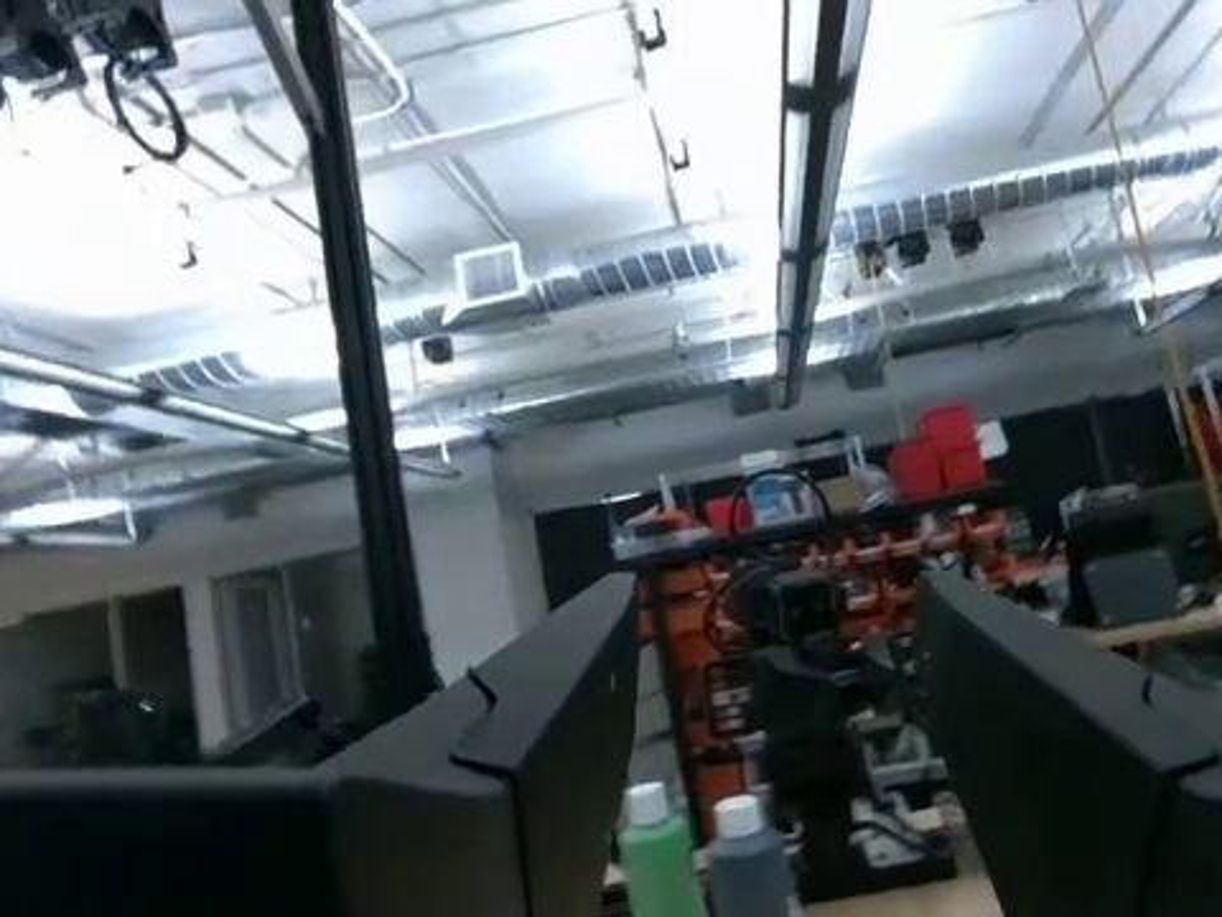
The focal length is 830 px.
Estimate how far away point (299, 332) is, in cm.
404.1
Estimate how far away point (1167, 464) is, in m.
4.752
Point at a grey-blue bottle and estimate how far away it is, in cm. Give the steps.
Location: (752, 877)
Edge pixels: (709, 855), (785, 855)
Span in the image = 785 - 709 = 76 px
Physical span ≈ 4.6 cm
Distance from the camera = focal length * physical span / span in the image = 830 * 4.6 / 76 = 50.2 cm
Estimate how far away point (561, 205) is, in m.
3.567
